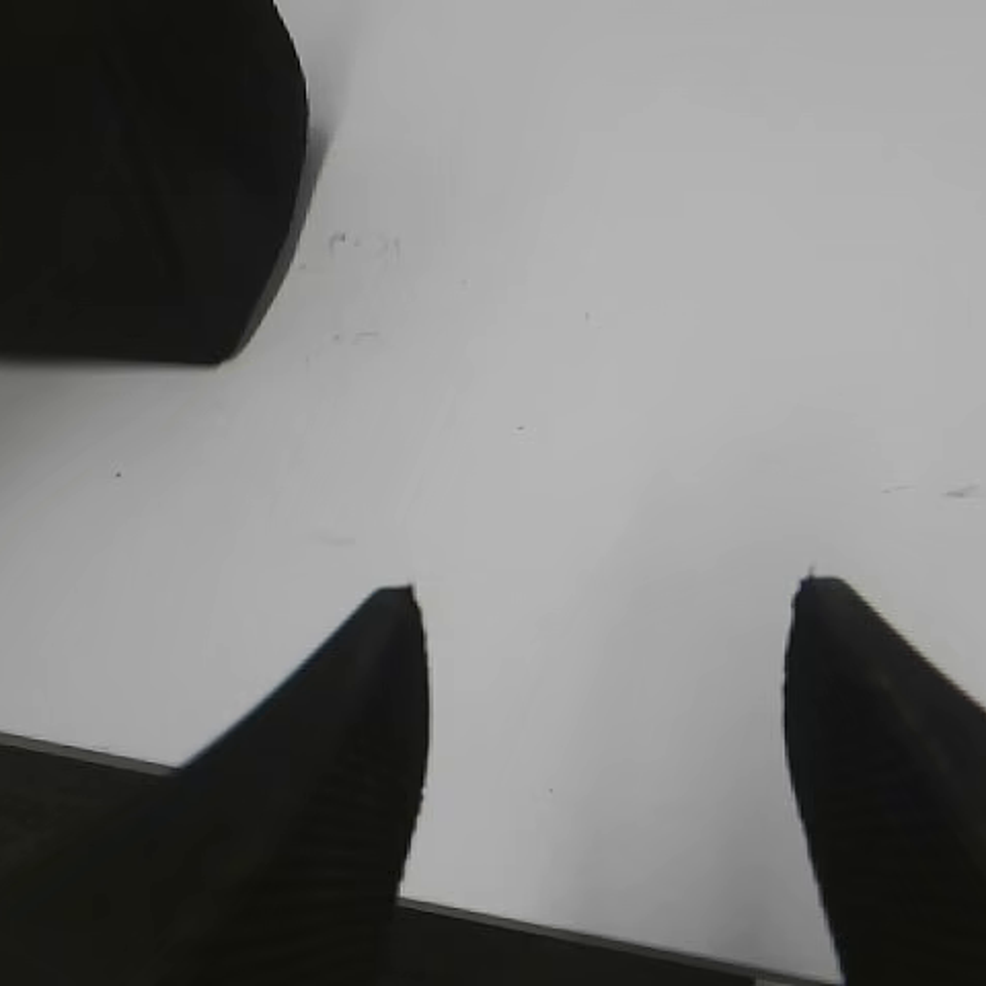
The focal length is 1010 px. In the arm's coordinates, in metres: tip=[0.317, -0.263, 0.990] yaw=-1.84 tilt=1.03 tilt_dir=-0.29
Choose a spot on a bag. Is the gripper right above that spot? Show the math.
Bag: at (105, 187)
Where the gripper would land: (579, 954)
Offset right in the picture ≈ -0.147 m
Offset up in the picture ≈ 0.200 m
Picture right, in the arm's axes = (cos(yaw), sin(yaw)) = (cos(-1.84), sin(-1.84)) = (-0.266, -0.964)
Picture up, in the arm's axes = (-sin(yaw), cos(yaw)) = (0.964, -0.266)
Move = offset right × picture right + offset up × picture up = -0.147 × (-0.266, -0.964) + 0.200 × (0.964, -0.266) = (0.232, 0.089) m
Target = tip + move = (0.317, -0.263) + (0.232, 0.089) = (0.549, -0.174) m
Length of the move = √(0.232² + 0.089²) = 0.248 m
Lined up (within 0.02 m)? 0.248 ≥ 0.02, so no
